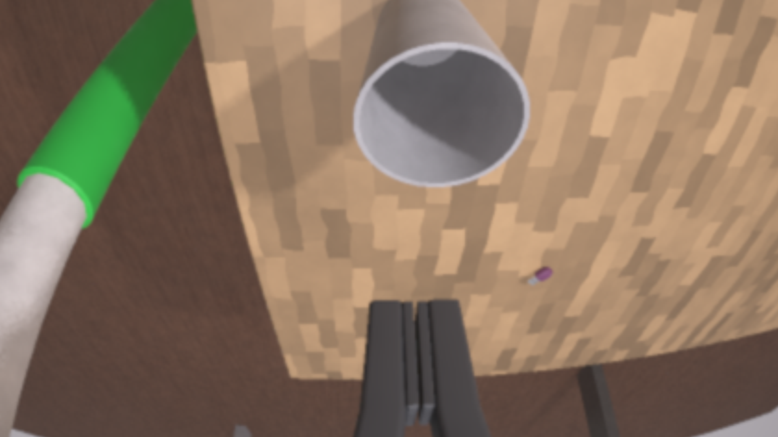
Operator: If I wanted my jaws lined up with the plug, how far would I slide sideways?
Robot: 6.9 in to the right.
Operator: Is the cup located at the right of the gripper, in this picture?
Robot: Yes.
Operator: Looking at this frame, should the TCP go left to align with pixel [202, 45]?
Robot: Yes.
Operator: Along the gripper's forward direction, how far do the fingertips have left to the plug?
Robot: About 9.4 in.
